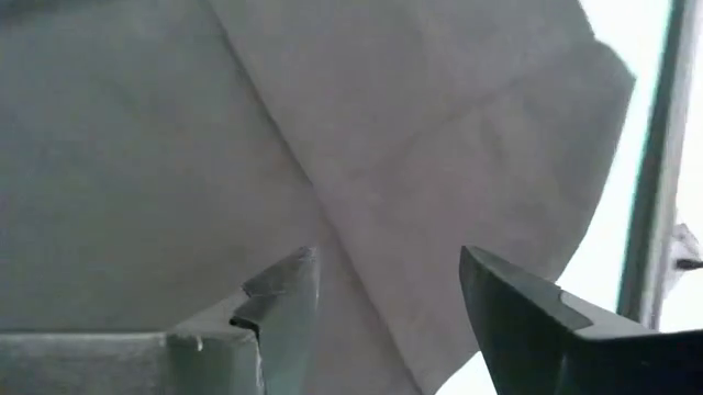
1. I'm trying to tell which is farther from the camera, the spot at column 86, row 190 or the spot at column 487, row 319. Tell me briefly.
The spot at column 86, row 190.
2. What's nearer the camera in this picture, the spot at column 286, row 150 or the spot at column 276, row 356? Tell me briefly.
Going with the spot at column 276, row 356.
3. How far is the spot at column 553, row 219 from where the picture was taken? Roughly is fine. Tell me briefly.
Estimated at 24 cm.
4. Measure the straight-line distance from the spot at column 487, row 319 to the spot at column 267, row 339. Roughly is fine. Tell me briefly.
About 5 cm.
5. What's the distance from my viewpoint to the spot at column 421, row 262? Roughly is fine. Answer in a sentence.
The camera is 19 cm from the spot at column 421, row 262.
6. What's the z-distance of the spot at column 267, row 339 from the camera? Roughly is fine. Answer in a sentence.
I'd say 6 cm.
